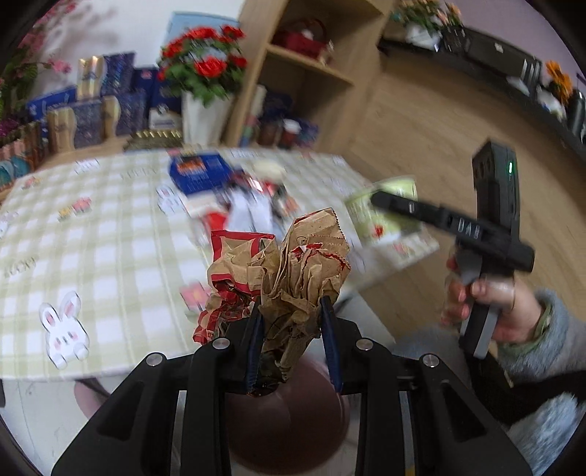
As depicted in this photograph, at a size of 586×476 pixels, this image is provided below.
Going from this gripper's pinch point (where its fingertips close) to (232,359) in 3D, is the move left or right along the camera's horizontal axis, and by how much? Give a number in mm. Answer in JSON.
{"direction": "left", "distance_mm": 21}

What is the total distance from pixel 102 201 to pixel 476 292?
0.578 m

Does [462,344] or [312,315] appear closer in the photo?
[312,315]

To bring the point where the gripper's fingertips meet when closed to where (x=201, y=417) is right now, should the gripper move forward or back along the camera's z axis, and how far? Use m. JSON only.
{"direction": "back", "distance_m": 0.089}

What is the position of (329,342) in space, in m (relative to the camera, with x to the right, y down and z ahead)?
(0.016, 0.041, 0.086)

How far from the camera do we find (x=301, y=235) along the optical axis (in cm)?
13.3

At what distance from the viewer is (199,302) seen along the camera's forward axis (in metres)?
0.260

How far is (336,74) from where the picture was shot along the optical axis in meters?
0.643

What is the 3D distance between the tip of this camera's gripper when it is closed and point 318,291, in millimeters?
21

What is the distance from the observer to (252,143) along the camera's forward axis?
808mm

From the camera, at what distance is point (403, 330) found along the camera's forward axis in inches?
34.09

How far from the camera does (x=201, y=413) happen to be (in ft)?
0.141

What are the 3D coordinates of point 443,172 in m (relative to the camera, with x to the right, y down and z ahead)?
(0.540, -0.252, 0.637)

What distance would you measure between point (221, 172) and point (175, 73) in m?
0.357

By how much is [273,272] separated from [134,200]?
0.382 meters

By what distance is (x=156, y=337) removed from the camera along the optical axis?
205 mm

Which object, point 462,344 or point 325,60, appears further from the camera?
point 325,60

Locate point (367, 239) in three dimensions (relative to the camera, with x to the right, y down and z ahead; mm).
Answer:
(72, -4, 206)

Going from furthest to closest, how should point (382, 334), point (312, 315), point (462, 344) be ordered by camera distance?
point (382, 334)
point (462, 344)
point (312, 315)

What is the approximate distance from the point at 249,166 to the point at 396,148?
58.8 centimetres

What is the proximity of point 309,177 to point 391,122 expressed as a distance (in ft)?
1.550

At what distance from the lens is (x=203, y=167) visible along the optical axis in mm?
456

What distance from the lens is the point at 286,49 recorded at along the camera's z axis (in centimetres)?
66.2

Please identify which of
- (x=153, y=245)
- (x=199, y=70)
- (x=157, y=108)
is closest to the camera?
(x=153, y=245)

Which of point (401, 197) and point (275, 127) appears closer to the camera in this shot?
point (401, 197)

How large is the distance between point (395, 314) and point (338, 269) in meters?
0.930

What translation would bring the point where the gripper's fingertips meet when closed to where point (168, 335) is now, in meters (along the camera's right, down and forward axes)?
(-0.140, 0.070, 0.083)
